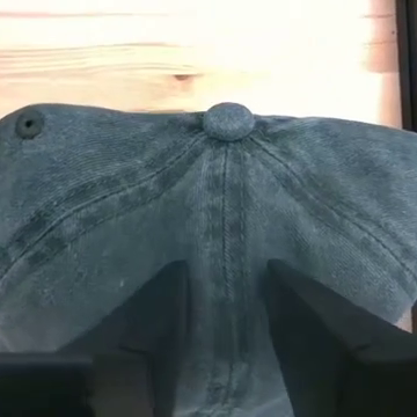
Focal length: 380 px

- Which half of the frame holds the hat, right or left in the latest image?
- left
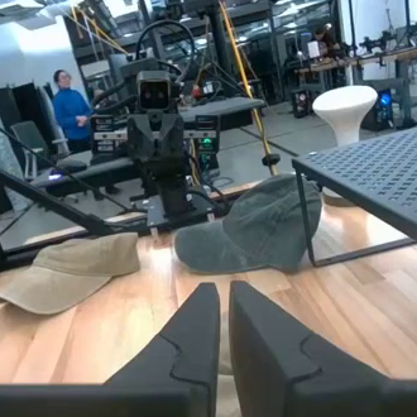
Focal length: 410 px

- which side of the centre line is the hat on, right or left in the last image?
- left
